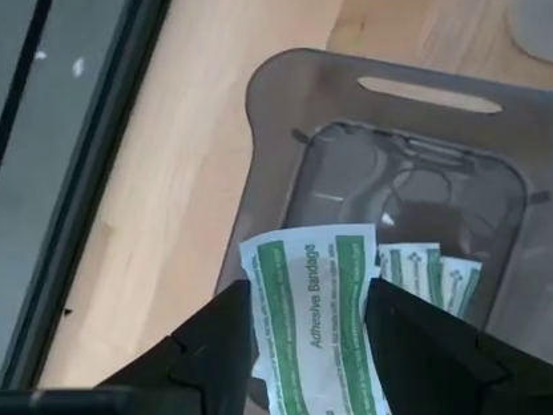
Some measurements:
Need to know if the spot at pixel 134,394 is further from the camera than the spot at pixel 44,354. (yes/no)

no

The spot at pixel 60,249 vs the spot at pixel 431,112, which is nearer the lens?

In the comparison between the spot at pixel 60,249 and the spot at pixel 431,112, the closer to the camera is the spot at pixel 431,112.

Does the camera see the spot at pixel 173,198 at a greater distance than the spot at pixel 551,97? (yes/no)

yes

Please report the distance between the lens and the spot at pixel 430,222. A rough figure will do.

The camera sees the spot at pixel 430,222 at a depth of 22 centimeters.

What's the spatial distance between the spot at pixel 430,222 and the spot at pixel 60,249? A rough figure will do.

The segment joining the spot at pixel 430,222 and the spot at pixel 60,249 has a length of 23 centimeters.

